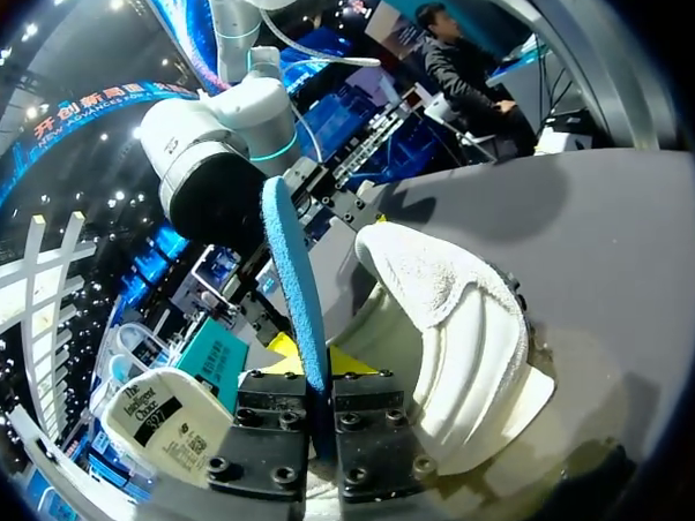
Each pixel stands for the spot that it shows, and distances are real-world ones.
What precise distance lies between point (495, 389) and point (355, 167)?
2391mm

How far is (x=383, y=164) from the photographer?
7.514 feet

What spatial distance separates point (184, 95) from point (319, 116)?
347.6 cm

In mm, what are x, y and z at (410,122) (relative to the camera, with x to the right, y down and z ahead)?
(674, -1426, 2194)

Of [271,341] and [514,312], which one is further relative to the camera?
[271,341]

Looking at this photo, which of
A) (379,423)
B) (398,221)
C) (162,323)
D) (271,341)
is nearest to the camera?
(379,423)

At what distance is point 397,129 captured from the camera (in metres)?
2.21

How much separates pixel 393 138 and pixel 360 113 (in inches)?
17.74

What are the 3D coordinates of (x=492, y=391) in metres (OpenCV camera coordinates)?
(0.057, 0.050, 0.072)

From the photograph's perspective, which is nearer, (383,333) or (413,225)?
(383,333)

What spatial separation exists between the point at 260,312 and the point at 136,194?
244.81 inches

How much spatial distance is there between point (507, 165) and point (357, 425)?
33.6cm

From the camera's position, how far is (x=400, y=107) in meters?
2.14

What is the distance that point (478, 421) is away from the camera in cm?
7.1

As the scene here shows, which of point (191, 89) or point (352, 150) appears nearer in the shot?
point (352, 150)

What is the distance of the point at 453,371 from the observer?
0.07m

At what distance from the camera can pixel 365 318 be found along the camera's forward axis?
0.421 ft

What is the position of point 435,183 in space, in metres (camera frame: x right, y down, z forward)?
(0.162, -0.138, 0.409)

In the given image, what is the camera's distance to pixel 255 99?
0.24 metres

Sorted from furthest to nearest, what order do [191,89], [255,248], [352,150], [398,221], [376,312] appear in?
[191,89]
[352,150]
[398,221]
[255,248]
[376,312]

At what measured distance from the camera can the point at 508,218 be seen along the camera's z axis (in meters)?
0.21

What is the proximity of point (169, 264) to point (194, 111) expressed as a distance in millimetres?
5996

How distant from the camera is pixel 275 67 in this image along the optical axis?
44.6 centimetres
